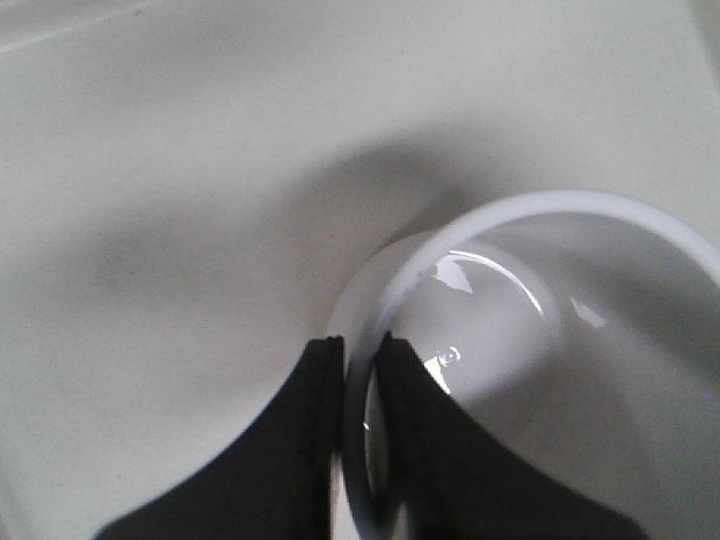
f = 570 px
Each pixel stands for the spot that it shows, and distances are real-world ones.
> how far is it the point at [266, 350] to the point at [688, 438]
roughly 12.0 centimetres
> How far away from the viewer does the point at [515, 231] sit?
Around 16.2 centimetres.
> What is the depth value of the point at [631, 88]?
The depth is 21.1 centimetres.
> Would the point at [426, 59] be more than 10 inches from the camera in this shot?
No
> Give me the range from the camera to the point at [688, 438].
About 14.4 centimetres from the camera.
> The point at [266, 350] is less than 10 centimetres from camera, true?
No
